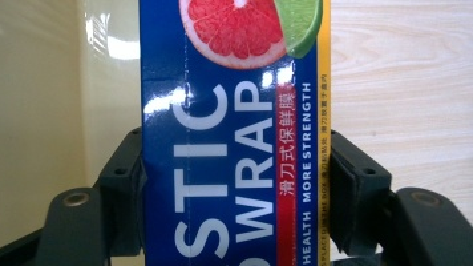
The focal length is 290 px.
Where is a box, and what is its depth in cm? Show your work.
Location: (235, 44)
Opposite edges: (144, 127), (328, 127)
Size in pixels = 328 - 144 = 184 px
Real size: about 5.3 cm
Depth = focal length * real size / size in pixels = 290 * 5.3 / 184 = 8.4 cm
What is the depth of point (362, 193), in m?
0.073
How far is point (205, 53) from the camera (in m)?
0.081
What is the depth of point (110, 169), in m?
0.075
